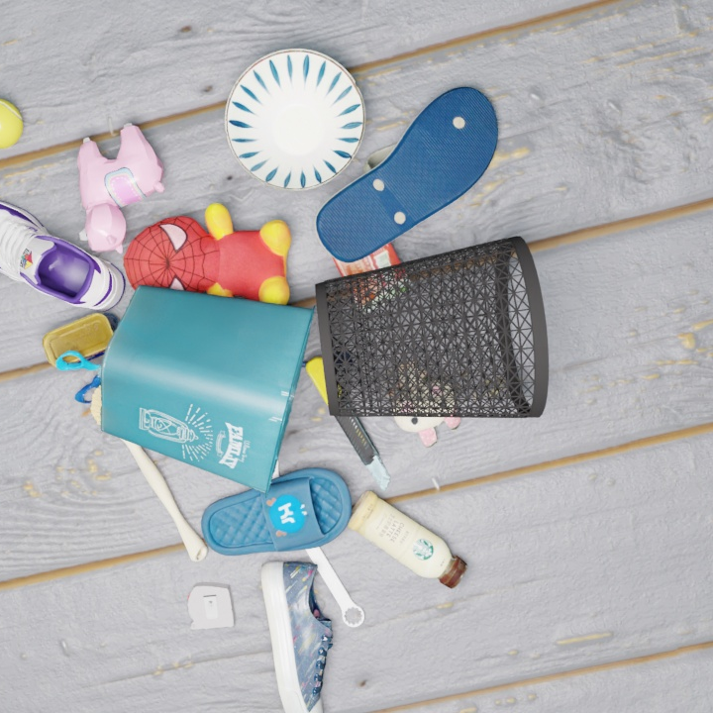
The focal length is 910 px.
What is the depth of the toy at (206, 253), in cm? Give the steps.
Opposite edges: (127, 245), (286, 263)
True size across the view ≈ 20.6 cm
Size in pixels = √((286 − 127)² + (263 − 245)²) = 160 px
Distance from the camera = focal length × true size / size in pixels = 910 × 20.6 / 160 = 117.2 cm
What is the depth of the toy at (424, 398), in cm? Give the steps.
Opposite edges: (426, 371), (426, 447)
True size across the view ≈ 9.8 cm
Size in pixels = 447 − 371 = 76 px
Distance from the camera = focal length × true size / size in pixels = 910 × 9.8 / 76 = 117.3 cm
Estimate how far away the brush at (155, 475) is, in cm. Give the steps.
Opposite edges: (92, 393), (205, 557)
True size across the view ≈ 26.6 cm
Size in pixels = √((205 − 92)² + (557 − 393)²) = 199 px
Distance from the camera = focal length × true size / size in pixels = 910 × 26.6 / 199 = 121.6 cm
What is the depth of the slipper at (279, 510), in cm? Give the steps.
Opposite edges: (206, 543), (350, 494)
True size across the view ≈ 19.8 cm
Size in pixels = √((350 − 206)² + (543 − 494)²) = 152 px
Distance from the camera = focal length × true size / size in pixels = 910 × 19.8 / 152 = 118.5 cm
